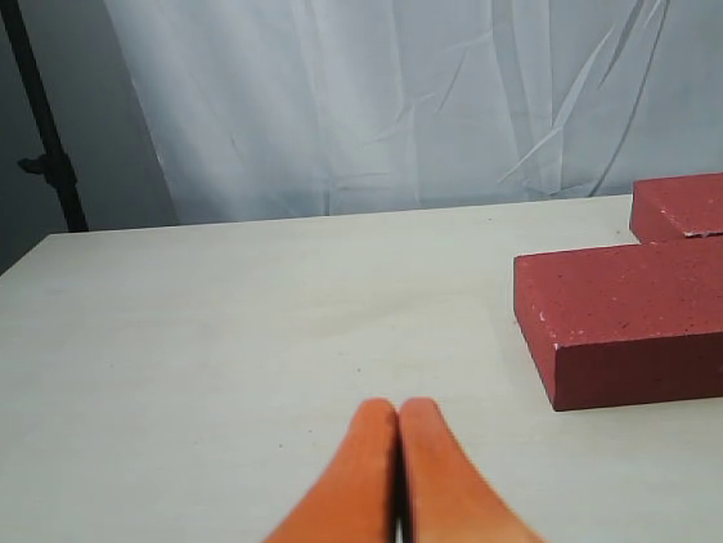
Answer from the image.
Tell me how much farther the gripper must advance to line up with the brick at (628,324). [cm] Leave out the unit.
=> 25.2
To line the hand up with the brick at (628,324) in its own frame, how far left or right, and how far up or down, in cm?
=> 14.3 to the right and 9.0 down
